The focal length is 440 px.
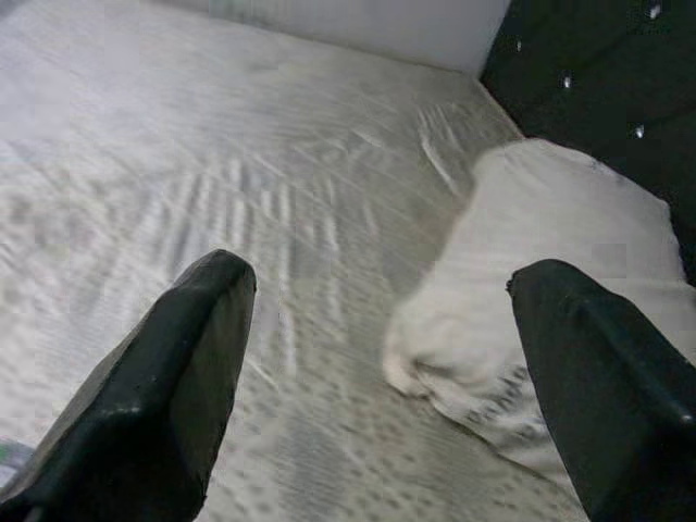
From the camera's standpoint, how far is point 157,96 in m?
0.848

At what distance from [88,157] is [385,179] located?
1.629ft

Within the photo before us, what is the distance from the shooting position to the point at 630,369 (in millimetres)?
64

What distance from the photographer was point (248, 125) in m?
0.856

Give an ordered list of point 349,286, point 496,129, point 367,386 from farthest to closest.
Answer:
1. point 496,129
2. point 349,286
3. point 367,386

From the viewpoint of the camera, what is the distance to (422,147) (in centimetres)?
99.2

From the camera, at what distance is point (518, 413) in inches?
17.15

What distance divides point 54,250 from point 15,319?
0.103 m

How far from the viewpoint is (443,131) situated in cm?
109.0

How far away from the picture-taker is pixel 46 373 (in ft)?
1.350

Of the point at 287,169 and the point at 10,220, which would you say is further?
the point at 287,169

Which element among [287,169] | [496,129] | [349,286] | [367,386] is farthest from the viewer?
[496,129]

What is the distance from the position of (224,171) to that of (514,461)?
0.581 metres

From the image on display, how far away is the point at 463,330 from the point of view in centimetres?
46.5

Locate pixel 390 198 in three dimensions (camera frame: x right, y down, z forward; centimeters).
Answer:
(7.3, -10.5, 79.9)

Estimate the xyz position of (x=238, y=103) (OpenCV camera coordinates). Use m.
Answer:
(-0.232, -0.316, 0.909)

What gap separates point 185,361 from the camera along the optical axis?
63mm

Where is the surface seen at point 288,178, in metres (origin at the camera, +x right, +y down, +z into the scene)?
(-0.107, -0.133, 0.756)

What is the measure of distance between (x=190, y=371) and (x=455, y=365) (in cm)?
42.7

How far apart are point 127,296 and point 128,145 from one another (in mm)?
325

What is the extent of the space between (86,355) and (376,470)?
30.7 centimetres

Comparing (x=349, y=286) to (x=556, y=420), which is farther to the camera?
(x=349, y=286)

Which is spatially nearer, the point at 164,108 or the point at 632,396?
the point at 632,396
